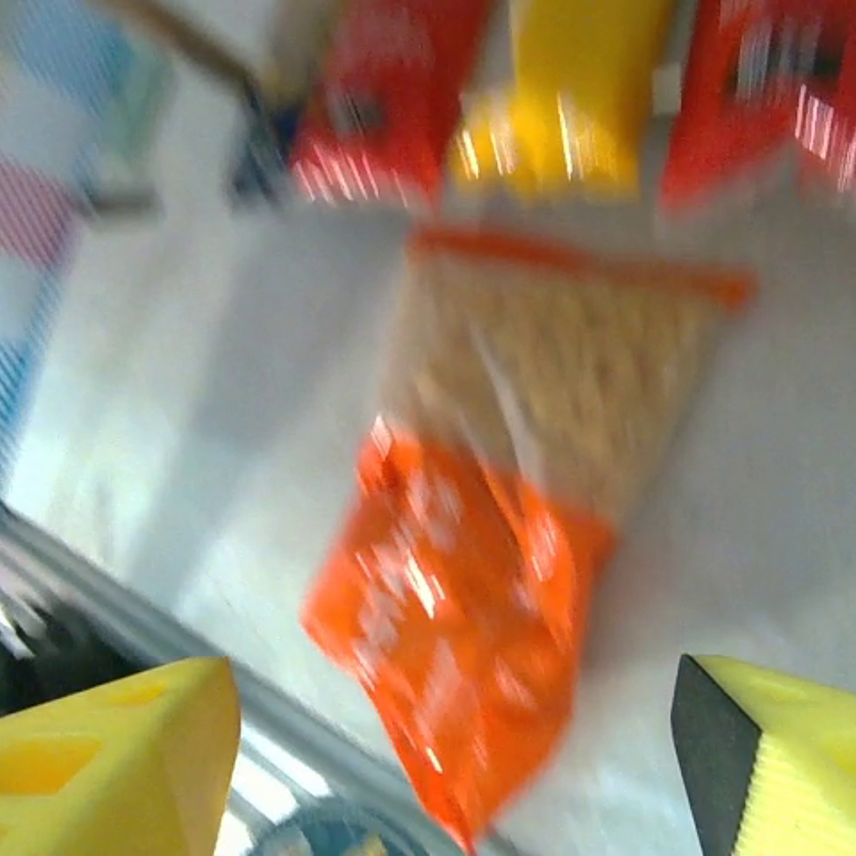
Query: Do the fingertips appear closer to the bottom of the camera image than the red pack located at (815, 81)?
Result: Yes.
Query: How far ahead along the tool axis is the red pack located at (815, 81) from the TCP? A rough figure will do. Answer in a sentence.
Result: The forward offset of the red pack located at (815, 81) from the gripper's fingertips along the tool axis is 7 inches.
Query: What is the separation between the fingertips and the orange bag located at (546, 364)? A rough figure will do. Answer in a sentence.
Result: From the end effector fingertips to the orange bag located at (546, 364) it is 9 inches.
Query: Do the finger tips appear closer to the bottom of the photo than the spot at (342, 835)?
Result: No.
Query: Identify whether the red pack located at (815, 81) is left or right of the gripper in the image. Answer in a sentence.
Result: To center on the red pack located at (815, 81), the arm must translate right.
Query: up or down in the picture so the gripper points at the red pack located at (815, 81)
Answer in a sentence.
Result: For the jaws to point directly at the red pack located at (815, 81), the camera frame direction is up.
